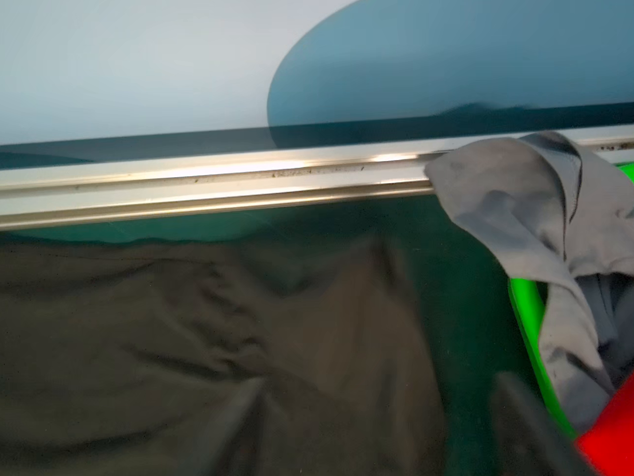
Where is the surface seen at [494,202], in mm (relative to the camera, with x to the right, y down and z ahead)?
(117, -22, 200)

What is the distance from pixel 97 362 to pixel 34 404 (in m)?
0.049

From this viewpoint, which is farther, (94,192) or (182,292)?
(182,292)

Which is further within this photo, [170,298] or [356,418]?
[170,298]

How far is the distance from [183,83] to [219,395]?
0.217m

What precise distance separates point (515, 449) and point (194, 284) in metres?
0.278

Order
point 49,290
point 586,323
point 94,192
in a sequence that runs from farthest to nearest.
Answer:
point 49,290 → point 94,192 → point 586,323

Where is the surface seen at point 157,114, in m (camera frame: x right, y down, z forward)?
(-0.108, -0.081, 0.244)

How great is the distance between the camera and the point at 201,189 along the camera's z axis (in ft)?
0.808

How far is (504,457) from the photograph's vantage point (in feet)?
0.275

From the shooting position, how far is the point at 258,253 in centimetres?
31.2

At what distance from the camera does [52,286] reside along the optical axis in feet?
1.060

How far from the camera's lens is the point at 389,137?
26.4 cm

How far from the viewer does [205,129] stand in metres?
0.258

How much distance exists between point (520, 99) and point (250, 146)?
21.3 cm

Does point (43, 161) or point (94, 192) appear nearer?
point (94, 192)

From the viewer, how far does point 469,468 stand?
0.255m

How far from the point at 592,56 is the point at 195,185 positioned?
11.07 inches

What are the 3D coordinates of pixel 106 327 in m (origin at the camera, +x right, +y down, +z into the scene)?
(-0.171, 0.068, 0.311)

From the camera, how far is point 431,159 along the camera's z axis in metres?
0.231

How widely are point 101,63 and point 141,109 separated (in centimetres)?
4.0

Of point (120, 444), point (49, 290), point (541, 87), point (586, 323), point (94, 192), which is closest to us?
point (586, 323)

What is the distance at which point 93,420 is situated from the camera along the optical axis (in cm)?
29.5
